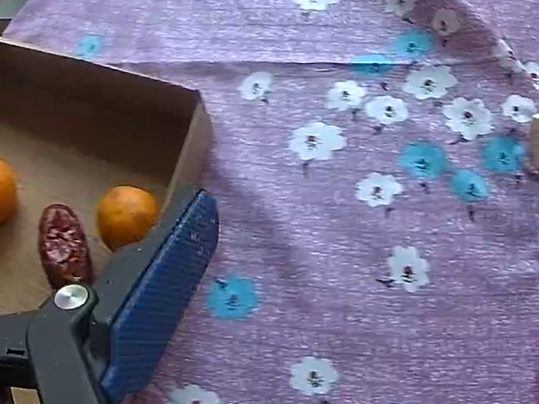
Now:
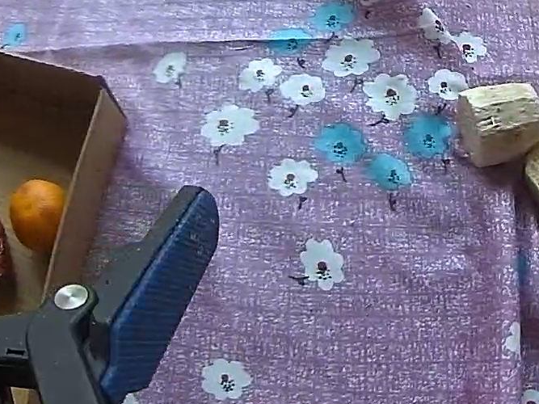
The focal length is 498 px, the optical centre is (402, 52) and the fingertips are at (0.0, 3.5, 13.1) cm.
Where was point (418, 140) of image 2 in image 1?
[494, 158]
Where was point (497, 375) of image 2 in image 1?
out of view
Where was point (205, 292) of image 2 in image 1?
[296, 295]
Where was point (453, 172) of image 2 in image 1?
[525, 187]
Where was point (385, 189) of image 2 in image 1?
[465, 201]
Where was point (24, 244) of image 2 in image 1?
[110, 248]
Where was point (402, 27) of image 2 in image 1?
[478, 55]
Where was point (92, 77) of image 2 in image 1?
[189, 90]
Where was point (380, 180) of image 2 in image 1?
[460, 193]
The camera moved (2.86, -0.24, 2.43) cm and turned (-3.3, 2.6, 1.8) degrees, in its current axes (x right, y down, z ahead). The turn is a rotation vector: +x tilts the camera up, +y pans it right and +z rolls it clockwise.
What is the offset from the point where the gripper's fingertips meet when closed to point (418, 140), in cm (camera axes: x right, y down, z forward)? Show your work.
In image 1: (494, 158)
Lens distortion: small
Without the rotation = (494, 158) rotated by (3.3, -2.6, -1.8) degrees = (473, 125)
Shift in x = 473 - 418 = 55 px
Pixels from centre = 473 - 402 = 71 px
Depth = (focal length * move right - pixels from centre * move ahead) / shift = (498 * 2.86 - 71 * 2.43) / 55 = (1424.28 - 172.53) / 55 = 1251.75 / 55 = 22.8 cm
Right of the camera = (x - centre x) * depth / focal length = (418 - 402) * 22.8 / 498 = 0.7 cm
Down from the camera = (y - centre y) * depth / focal length = (140 - 52) * 22.8 / 498 = 4.0 cm
Offset = (right, down, depth) - fingertips = (0.7, 4.0, 22.8) - (0.0, 3.5, 13.1) = (0.7, 0.5, 9.7) cm
Between the fingers? no
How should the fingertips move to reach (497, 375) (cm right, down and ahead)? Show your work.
In image 1: out of view, so can't triangulate
Depth: about 14.6 cm
Right of the camera: about 3.3 cm
Down from the camera: about 11.4 cm
Offset = (right, down, depth) - fingertips = (3.3, 11.4, 14.6) - (0.0, 3.5, 13.1) = (3.3, 7.9, 1.5) cm
Between the fingers? no
